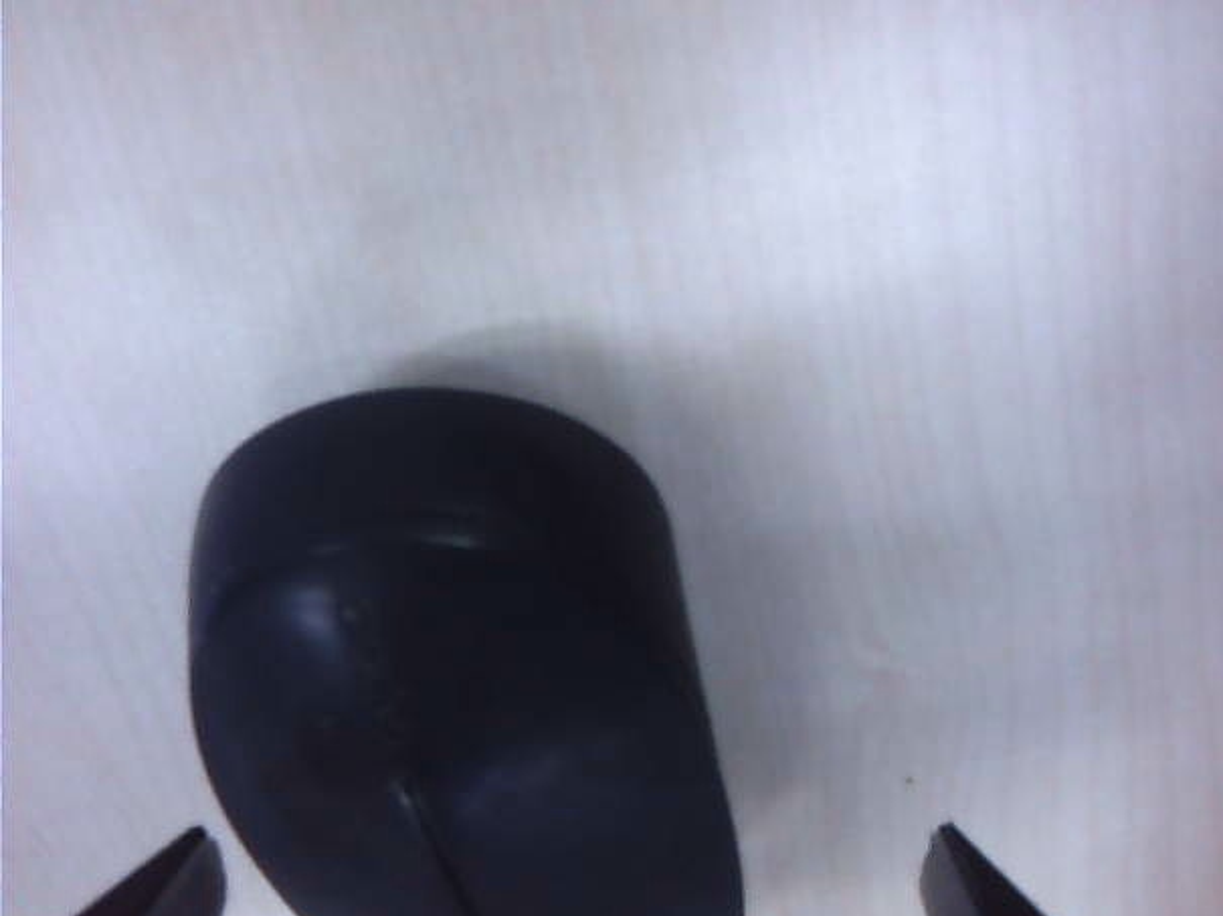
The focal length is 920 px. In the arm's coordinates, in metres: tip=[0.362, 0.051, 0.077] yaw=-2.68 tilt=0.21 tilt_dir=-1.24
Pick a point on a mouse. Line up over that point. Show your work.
Mouse: at (455, 680)
Going straight down, the gripper lands at: (578, 784)
Gap right in the picture ≈ -0.012 m
Gap up in the picture ≈ 0.014 m
Picture right, in the arm's axes = (cos(yaw), sin(yaw)) = (cos(-2.68), sin(-2.68)) = (-0.895, -0.445)
Picture up, in the arm's axes = (-sin(yaw), cos(yaw)) = (0.445, -0.895)
Move = gap right * picture right + gap up * picture up = -0.012 * (-0.895, -0.445) + 0.014 * (0.445, -0.895) = (0.017, -0.007) m
Goal = tip + move = (0.362, 0.051) + (0.017, -0.007) = (0.379, 0.044) m
Length of the move = sqrt(0.017^2 + (-0.007)^2) = 0.018 m
Lined up before moving (within 0.02 m)? 0.018 < 0.02, so yes
